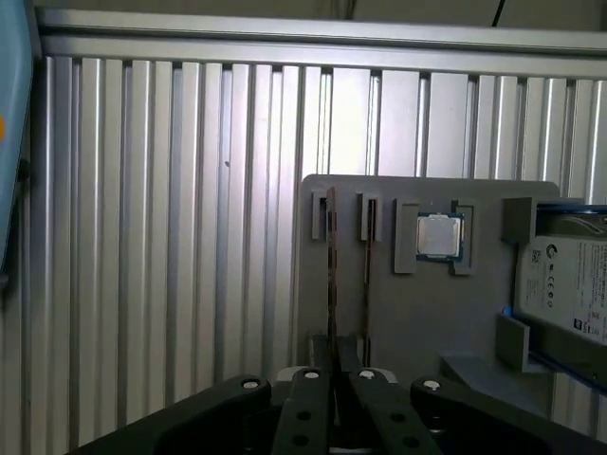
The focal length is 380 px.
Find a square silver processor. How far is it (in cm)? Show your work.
Position in the image: (439, 231)
Edges: (418, 234), (460, 236)
Size in the image = √((460 - 418)² + (236 - 234)²) = 42 px
Real size ≈ 3.2 cm
Distance from the camera = focal length × real size / size in the image = 380 × 3.2 / 42 = 29.0 cm
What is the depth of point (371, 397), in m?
0.101
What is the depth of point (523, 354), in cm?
26.5
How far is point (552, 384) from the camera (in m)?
0.308
